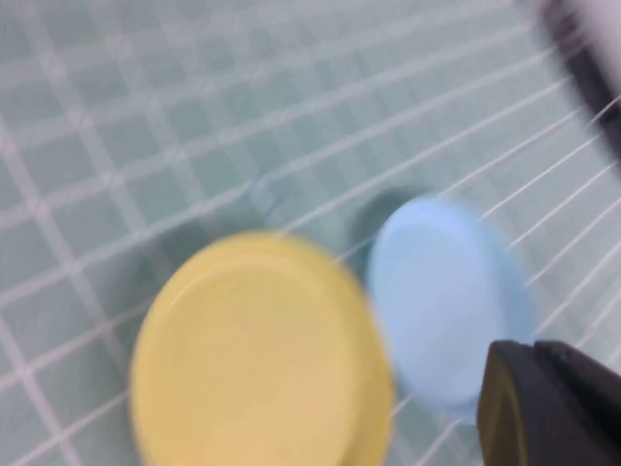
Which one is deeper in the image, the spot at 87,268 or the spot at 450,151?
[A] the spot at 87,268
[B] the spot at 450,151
[B] the spot at 450,151
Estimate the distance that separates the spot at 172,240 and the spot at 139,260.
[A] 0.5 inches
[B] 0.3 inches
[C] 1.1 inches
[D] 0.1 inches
[C] 1.1 inches
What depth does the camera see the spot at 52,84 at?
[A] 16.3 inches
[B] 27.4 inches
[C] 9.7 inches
[A] 16.3 inches
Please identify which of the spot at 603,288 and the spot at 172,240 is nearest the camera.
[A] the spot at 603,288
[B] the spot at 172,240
[B] the spot at 172,240
